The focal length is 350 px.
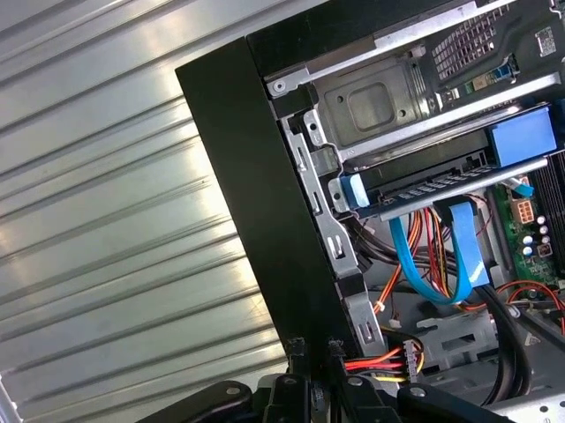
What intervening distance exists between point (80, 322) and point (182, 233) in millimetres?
158

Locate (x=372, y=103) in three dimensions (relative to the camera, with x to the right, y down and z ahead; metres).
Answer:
(0.084, -0.104, 0.322)

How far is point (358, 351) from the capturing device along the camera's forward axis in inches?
6.89

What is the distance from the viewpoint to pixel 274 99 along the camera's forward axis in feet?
0.53

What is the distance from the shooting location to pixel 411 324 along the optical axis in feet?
1.15

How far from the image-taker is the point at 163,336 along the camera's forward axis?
0.38 metres

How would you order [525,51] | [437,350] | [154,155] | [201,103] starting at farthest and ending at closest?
1. [154,155]
2. [437,350]
3. [525,51]
4. [201,103]

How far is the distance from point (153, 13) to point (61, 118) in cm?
13.9

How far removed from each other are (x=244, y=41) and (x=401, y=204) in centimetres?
10.9

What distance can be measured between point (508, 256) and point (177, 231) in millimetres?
326

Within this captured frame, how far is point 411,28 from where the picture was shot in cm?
15.3

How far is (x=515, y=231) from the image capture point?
1.036 ft

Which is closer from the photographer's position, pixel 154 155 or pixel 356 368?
pixel 356 368

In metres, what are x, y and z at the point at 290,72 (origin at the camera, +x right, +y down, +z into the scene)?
(0.003, -0.066, 0.160)

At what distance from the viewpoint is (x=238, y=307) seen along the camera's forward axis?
14.48 inches

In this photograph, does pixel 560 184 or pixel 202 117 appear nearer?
pixel 202 117

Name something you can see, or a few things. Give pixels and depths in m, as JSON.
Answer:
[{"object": "disk", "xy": [433, 176], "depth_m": 0.178}]

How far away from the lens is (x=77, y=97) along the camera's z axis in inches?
13.51
